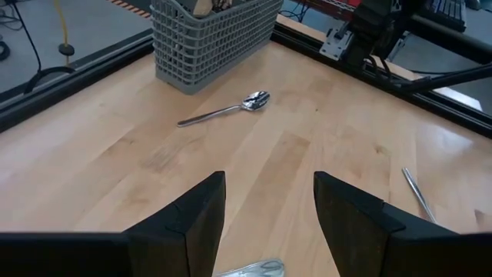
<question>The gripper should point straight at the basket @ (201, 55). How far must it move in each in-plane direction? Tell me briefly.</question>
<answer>8.4cm to the left and 4.8cm up.</answer>
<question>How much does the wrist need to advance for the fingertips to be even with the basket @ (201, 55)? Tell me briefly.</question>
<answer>Roughly 31.4cm ahead of the tips.</answer>
